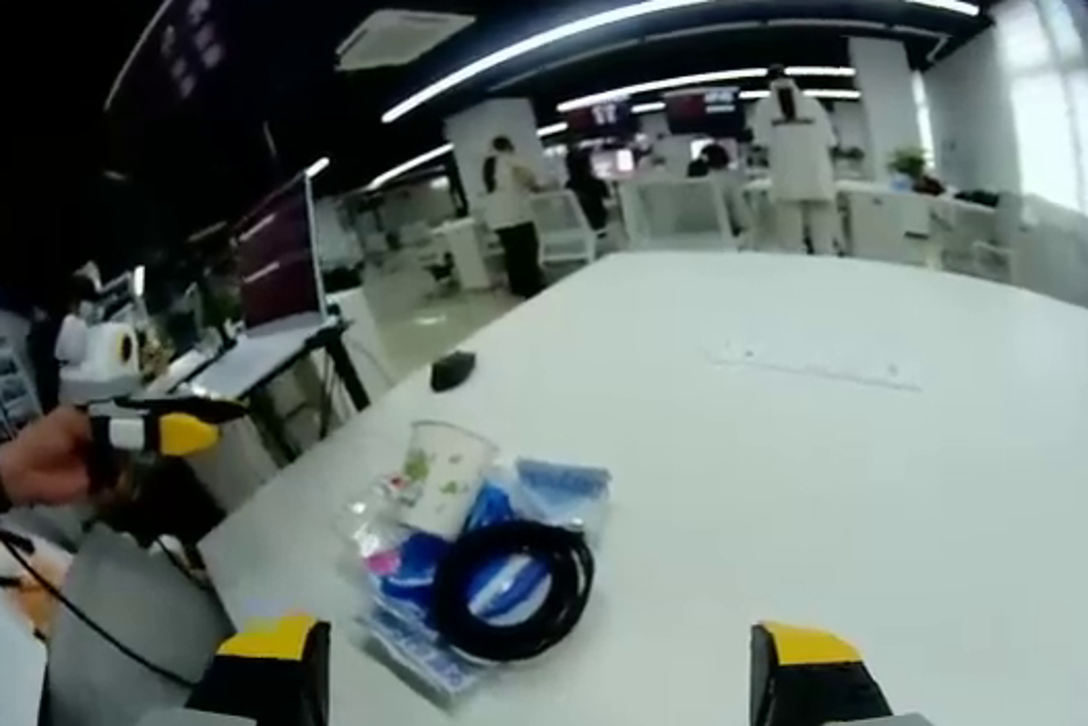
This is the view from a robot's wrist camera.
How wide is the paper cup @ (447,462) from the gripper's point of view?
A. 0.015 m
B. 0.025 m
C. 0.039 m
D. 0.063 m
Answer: D
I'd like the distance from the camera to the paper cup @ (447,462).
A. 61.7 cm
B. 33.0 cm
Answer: B
